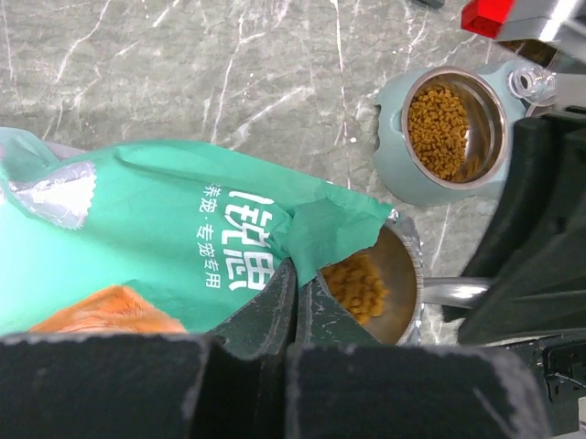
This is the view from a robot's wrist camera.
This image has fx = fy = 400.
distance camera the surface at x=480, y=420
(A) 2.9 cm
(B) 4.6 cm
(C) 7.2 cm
(A) 2.9 cm
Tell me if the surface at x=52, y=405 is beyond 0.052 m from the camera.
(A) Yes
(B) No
(B) No
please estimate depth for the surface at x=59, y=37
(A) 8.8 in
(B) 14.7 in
(B) 14.7 in
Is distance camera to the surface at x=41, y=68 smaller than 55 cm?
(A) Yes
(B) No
(A) Yes
